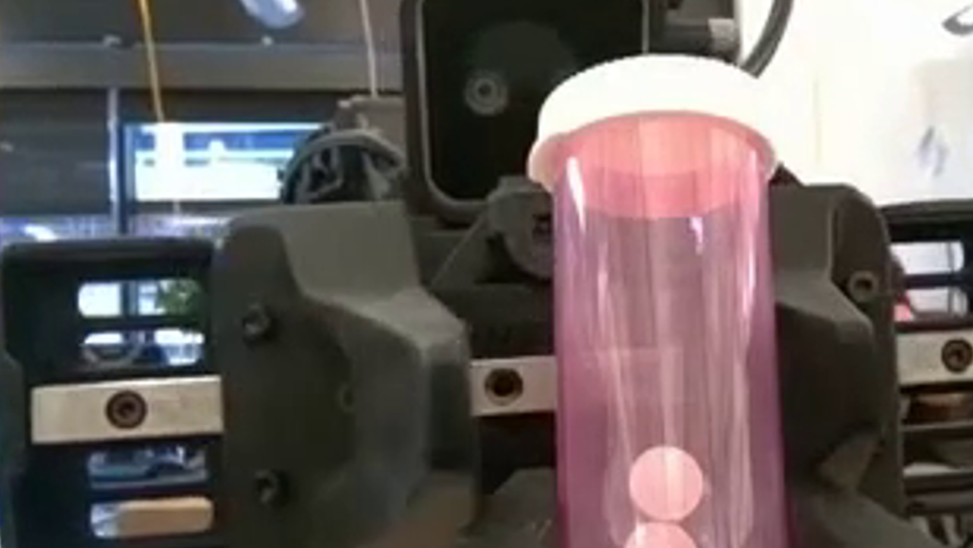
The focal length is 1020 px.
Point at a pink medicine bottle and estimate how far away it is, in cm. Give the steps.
Position in the image: (672, 395)
Edge pixels: (557, 380), (777, 372)
Size in the image = √((777 − 557)² + (380 − 372)²) = 220 px
True size ≈ 2.1 cm
Depth = focal length × true size ÷ size in the image = 1020 × 2.1 ÷ 220 = 9.7 cm
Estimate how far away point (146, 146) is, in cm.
420.2
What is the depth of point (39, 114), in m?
4.117
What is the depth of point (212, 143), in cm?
425.1
